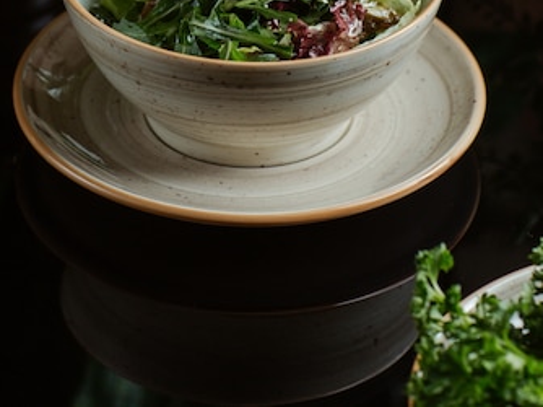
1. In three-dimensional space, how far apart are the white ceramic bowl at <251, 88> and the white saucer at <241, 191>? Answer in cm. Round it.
5 cm
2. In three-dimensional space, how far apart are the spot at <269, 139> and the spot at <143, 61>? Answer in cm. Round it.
6 cm
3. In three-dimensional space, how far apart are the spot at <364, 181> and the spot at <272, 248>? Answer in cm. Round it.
4 cm
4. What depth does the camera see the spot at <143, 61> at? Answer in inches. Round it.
32 in
